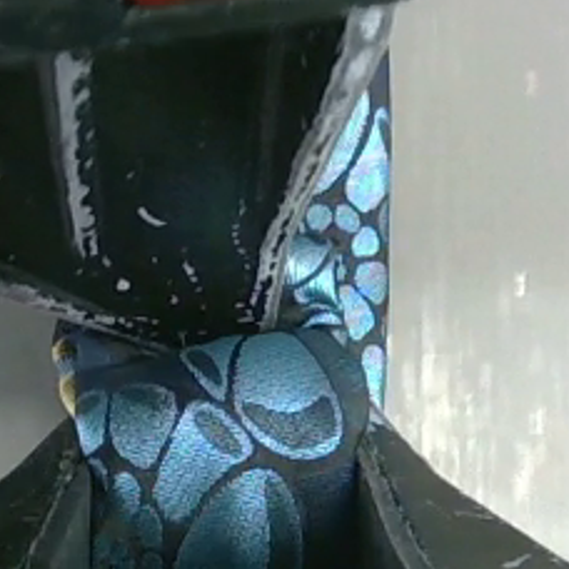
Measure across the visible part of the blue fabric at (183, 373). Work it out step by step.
Real size ≈ 4.4 cm
Opposite edges: (61, 373), (385, 373)
Size in pixels = 385 - 61 = 324 px
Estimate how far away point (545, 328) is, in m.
0.156
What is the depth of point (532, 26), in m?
0.157
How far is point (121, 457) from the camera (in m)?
0.116
